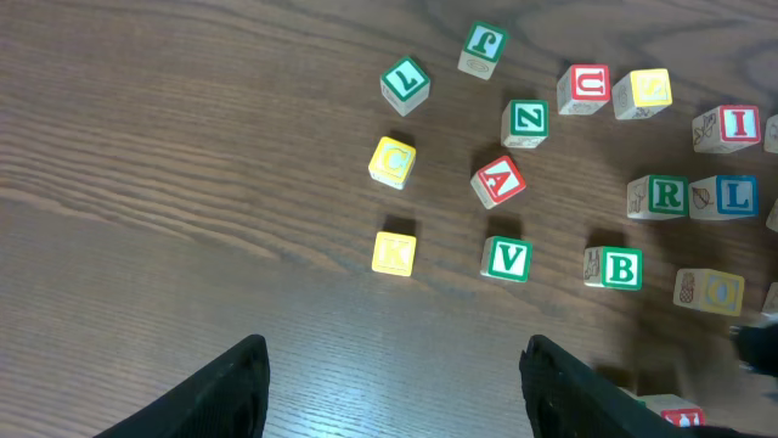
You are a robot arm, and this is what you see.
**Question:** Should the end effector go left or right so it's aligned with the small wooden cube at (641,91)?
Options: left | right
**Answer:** right

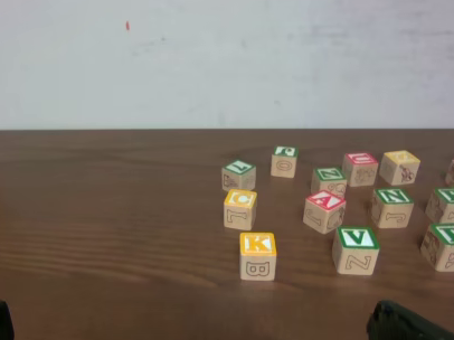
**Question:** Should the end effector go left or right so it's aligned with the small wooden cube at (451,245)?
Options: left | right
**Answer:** right

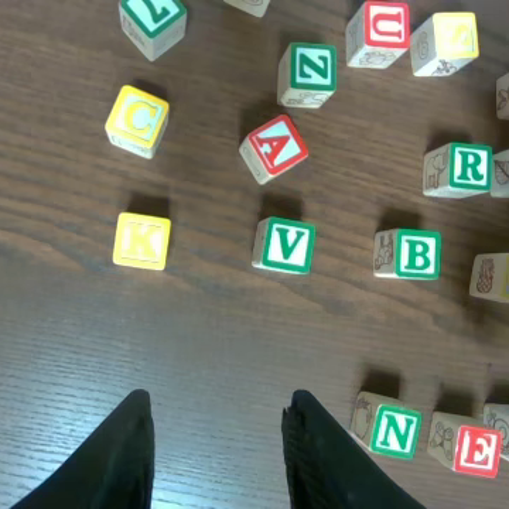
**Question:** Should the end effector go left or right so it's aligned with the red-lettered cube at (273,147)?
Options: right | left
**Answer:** right

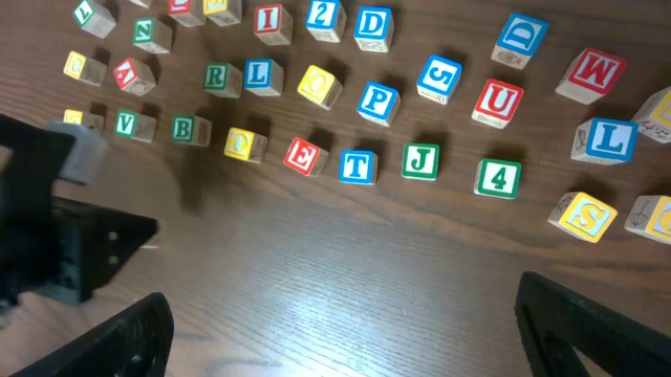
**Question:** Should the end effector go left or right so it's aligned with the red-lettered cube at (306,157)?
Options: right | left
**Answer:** left

